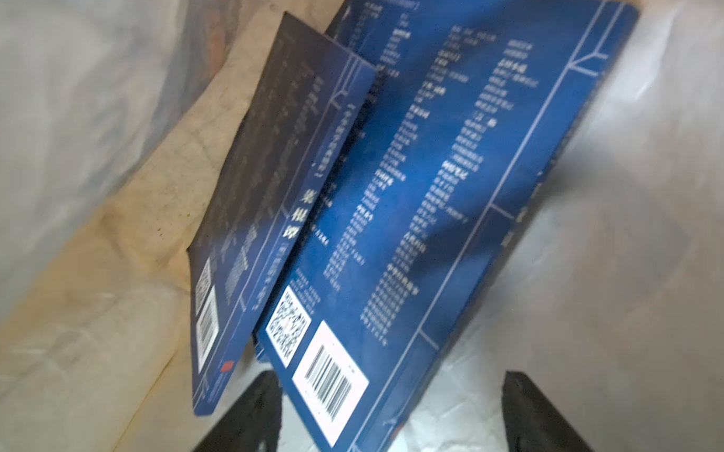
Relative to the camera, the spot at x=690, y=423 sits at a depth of 9.8 cm.
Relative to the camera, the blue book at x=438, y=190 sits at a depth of 14.5 cm.
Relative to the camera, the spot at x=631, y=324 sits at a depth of 11.0 cm.
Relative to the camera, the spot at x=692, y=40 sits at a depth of 10.3 cm.
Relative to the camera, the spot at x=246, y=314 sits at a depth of 18.4 cm.
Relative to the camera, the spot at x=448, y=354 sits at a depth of 15.5 cm.
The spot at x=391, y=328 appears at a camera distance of 15.0 cm.
